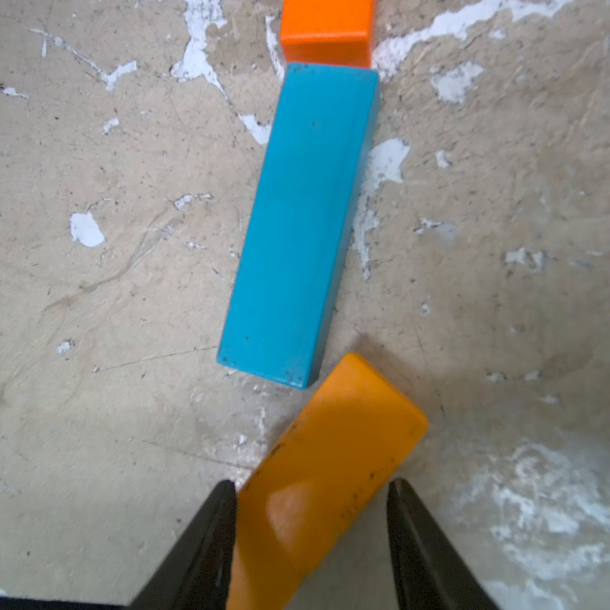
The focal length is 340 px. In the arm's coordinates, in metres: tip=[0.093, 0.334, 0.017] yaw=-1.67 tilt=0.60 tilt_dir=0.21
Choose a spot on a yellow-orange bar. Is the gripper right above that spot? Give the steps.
Yellow-orange bar: pixel (352, 435)
Where the gripper would land: (312, 500)
Gap right in the image ~ 0.010 m
Gap up in the image ~ 0.017 m
Image right, in the arm's axes = (cos(yaw), sin(yaw)) = (cos(-1.67), sin(-1.67)) = (-0.099, -0.995)
Image up, in the arm's axes = (-sin(yaw), cos(yaw)) = (0.995, -0.099)
Move = gap right * image right + gap up * image up = 0.010 * (-0.099, -0.995) + 0.017 * (0.995, -0.099) = (0.016, -0.012) m
Goal = tip + move = (0.093, 0.334) + (0.016, -0.012) = (0.109, 0.322) m
Distance to move = sqrt(0.016**2 + (-0.012)**2) = 0.02000 m
Lined up (within 0.02 m)? 0.02000 >= 0.02, so no
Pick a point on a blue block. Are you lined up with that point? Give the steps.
Blue block: pixel (287, 280)
Where the gripper would land: (312, 500)
Gap right in the image ~ -0.008 m
Gap up in the image ~ 0.058 m
Image right, in the arm's axes = (cos(yaw), sin(yaw)) = (cos(-1.67), sin(-1.67)) = (-0.099, -0.995)
Image up, in the arm's axes = (-sin(yaw), cos(yaw)) = (0.995, -0.099)
Move = gap right * image right + gap up * image up = -0.008 * (-0.099, -0.995) + 0.058 * (0.995, -0.099) = (0.059, 0.002) m
Goal = tip + move = (0.093, 0.334) + (0.059, 0.002) = (0.152, 0.336) m
Distance to move = sqrt(0.059**2 + 0.002**2) = 0.059 m
Lined up (within 0.02 m)? 0.059 >= 0.02, so no
